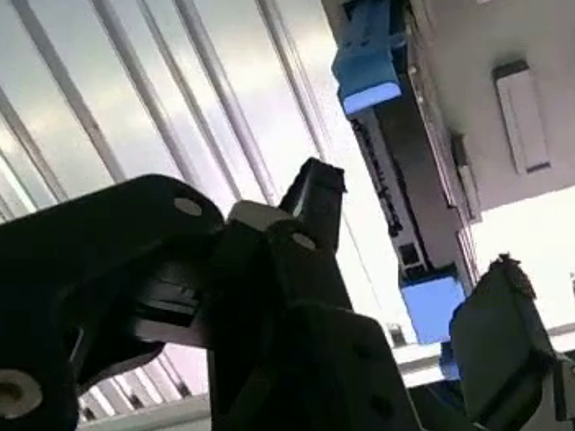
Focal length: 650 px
- Judging from the image, how far is the disk at (x=402, y=186) from the surface at (x=28, y=394)?
- Between the disk at (x=402, y=186) and the surface at (x=28, y=394), the distance is 15.4 cm.
- Judging from the image, how far is the surface at (x=389, y=353) from the surface at (x=230, y=202)?
- Between the surface at (x=389, y=353) and the surface at (x=230, y=202), the distance is 31.1 cm.
- Judging from the image, how far is the surface at (x=395, y=295) from the surface at (x=123, y=186)?
- Between the surface at (x=395, y=295) and the surface at (x=123, y=186), the distance is 32.1 cm.
- Judging from the image, how far is the surface at (x=556, y=246) from the surface at (x=148, y=46)?
- Between the surface at (x=556, y=246) and the surface at (x=148, y=46), the distance is 25.5 cm.
